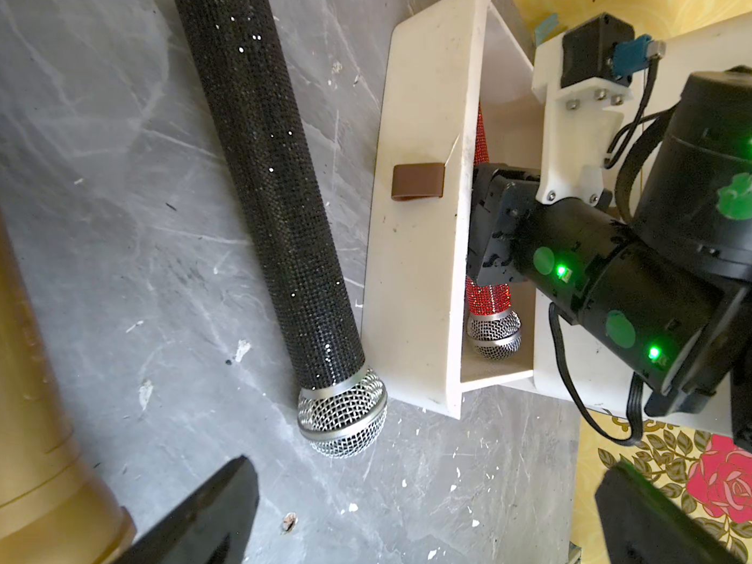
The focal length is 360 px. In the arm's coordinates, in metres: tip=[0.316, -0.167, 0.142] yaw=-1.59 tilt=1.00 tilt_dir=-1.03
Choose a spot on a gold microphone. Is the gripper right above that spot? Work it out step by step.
Gold microphone: pixel (19, 522)
Where the gripper would land: (204, 386)
Error right in the image ≈ -0.065 m
Error up in the image ≈ -0.016 m
Image right, in the arm's axes = (cos(yaw), sin(yaw)) = (cos(-1.59), sin(-1.59)) = (-0.019, -1.000)
Image up, in the arm's axes = (-sin(yaw), cos(yaw)) = (1.000, -0.019)
Move = error right · image right + error up · image up = -0.065 · (-0.019, -1.000) + (-0.016) · (1.000, -0.019) = (-0.015, 0.065) m
Target = tip + move = (0.316, -0.167) + (-0.015, 0.065) = (0.301, -0.102) m
Length of the move = √((-0.015)² + 0.065²) = 0.067 m
Lined up (within 0.02 m)? 0.067 ≥ 0.02, so no
